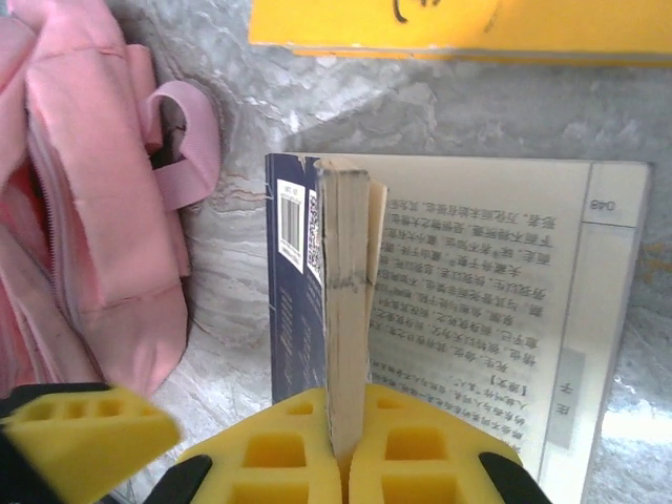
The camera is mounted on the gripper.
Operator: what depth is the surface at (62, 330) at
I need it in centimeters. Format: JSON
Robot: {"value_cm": 21.8}
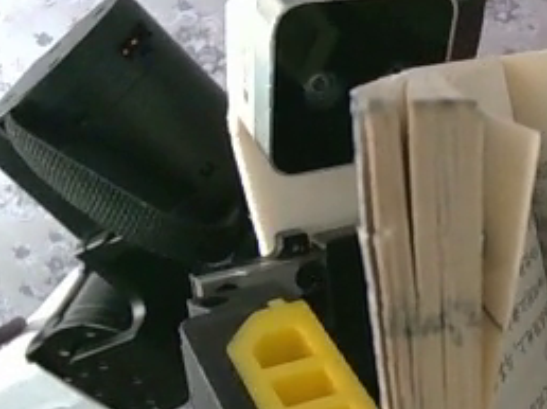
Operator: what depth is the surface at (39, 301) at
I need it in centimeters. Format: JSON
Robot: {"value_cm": 77.3}
